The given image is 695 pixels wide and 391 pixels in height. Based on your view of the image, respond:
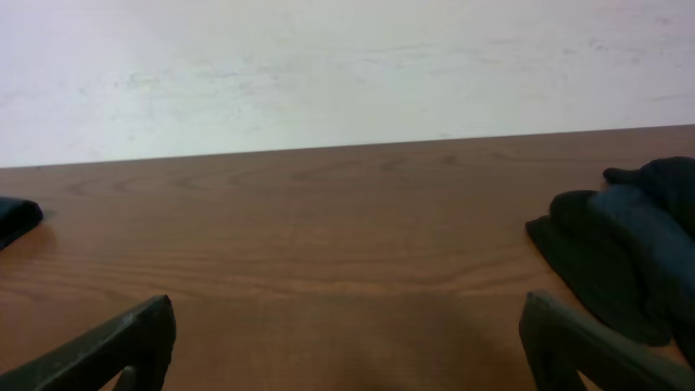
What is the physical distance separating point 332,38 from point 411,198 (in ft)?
0.862

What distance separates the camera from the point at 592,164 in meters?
0.464

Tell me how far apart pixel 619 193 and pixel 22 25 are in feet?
2.776

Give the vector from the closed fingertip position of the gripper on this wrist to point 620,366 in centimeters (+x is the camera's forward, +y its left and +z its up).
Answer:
(-3.3, -4.9, 0.5)

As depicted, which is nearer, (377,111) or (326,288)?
(326,288)

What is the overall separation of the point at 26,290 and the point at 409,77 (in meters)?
0.542

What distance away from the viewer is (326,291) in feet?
1.070

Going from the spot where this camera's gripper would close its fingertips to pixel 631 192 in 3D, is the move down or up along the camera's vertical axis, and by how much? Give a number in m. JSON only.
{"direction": "up", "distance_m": 0.036}

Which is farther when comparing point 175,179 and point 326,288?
point 175,179

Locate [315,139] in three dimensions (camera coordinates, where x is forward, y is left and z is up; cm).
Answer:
(59.6, 4.9, 9.2)

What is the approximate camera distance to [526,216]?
1.269 feet

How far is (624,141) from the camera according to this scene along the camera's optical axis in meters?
0.505

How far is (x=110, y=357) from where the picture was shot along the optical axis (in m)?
0.072

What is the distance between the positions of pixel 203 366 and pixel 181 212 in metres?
0.254

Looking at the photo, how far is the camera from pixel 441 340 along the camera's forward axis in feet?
0.889

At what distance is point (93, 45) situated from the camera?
1.798ft

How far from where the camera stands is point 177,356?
283 mm

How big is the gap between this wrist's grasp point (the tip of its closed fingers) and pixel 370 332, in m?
0.205

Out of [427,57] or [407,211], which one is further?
[427,57]

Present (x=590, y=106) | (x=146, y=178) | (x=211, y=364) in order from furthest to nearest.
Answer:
(x=146, y=178), (x=590, y=106), (x=211, y=364)

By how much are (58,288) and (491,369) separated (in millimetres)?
426

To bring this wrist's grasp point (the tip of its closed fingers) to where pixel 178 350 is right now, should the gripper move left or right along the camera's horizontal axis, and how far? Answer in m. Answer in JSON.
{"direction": "left", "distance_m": 0.137}

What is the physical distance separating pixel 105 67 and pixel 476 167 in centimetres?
59.8

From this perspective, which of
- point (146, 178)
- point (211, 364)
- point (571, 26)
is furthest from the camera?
point (146, 178)

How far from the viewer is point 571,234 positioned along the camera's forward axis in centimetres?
34.3

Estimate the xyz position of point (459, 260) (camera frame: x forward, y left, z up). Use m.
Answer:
(0.342, -0.112, -0.064)

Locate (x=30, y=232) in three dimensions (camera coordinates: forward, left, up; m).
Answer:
(0.471, 0.423, -0.053)
